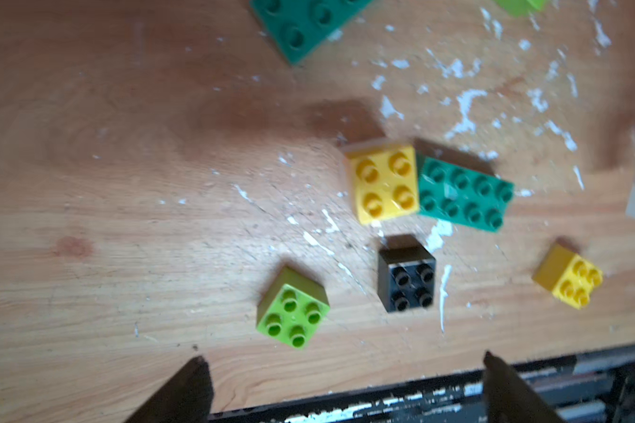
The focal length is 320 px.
Which side should I shove the dark green brick at column 465, row 201 from, right or left, so it slides out of the frame across the more distant side edge?
=> right
If a robot that mixes up left and right were told to grab the one on the left in this view, which of the black brick at column 406, row 273 or the lime brick at column 292, row 308 would it grab?
=> the black brick
Turn the photo upside down with a half-turn. Is the dark green brick at column 465, row 201 then to the left or right of the lime brick at column 292, row 308?
=> left
